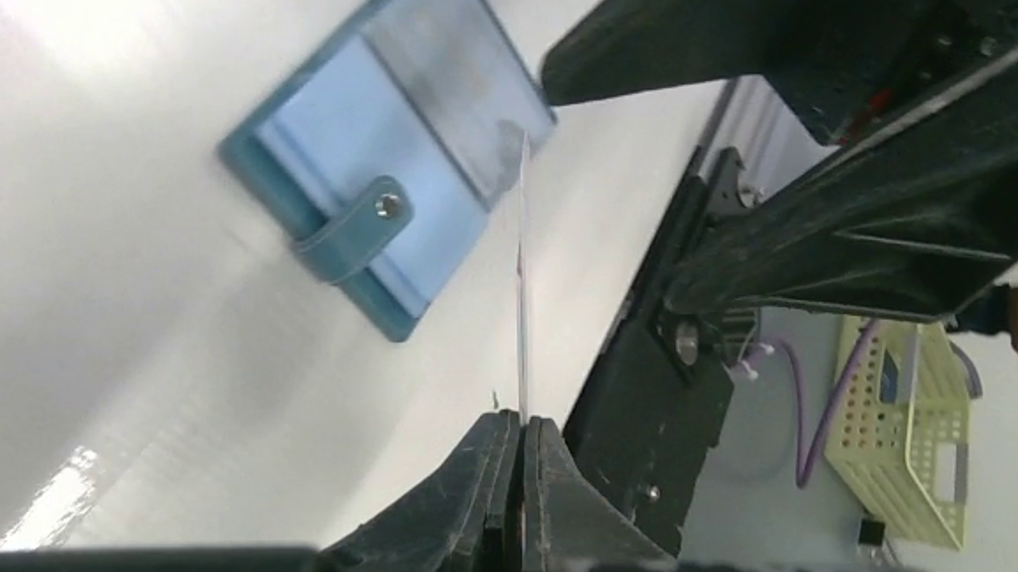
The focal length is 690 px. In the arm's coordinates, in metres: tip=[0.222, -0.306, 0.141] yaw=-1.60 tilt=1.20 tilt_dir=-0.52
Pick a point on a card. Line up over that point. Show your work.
Card: at (523, 281)
Spot straight below the gripper: (230, 413)
Gap right in the picture ~ 0.141 m
Gap up in the picture ~ 0.064 m
Picture right, in the arm's axes = (cos(yaw), sin(yaw)) = (cos(-1.60), sin(-1.60)) = (-0.029, -1.000)
Picture up, in the arm's axes = (-sin(yaw), cos(yaw)) = (1.000, -0.029)
Move = gap right * picture right + gap up * picture up = 0.141 * (-0.029, -1.000) + 0.064 * (1.000, -0.029) = (0.060, -0.143) m
Target = tip + move = (0.222, -0.306) + (0.060, -0.143) = (0.282, -0.449) m
Distance to move = sqrt(0.060**2 + (-0.143)**2) = 0.155 m
Already lined up (within 0.02 m)? 0.155 >= 0.02, so no
